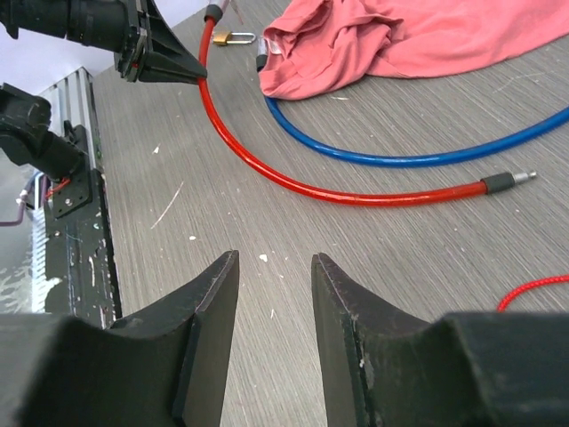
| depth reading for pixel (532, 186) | 336 millimetres |
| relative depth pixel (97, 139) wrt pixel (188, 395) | 555 millimetres |
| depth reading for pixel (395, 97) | 442 millimetres |
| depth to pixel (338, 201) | 385 millimetres |
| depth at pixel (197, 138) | 532 millimetres |
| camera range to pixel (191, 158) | 516 millimetres |
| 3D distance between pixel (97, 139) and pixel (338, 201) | 477 millimetres |
